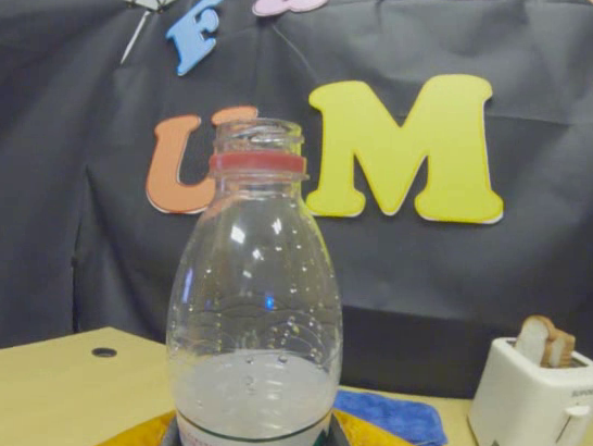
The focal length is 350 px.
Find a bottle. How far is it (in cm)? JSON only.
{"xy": [253, 329], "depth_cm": 9.5}
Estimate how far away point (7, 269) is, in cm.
89.1
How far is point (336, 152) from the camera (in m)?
0.62
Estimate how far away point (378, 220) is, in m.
0.57
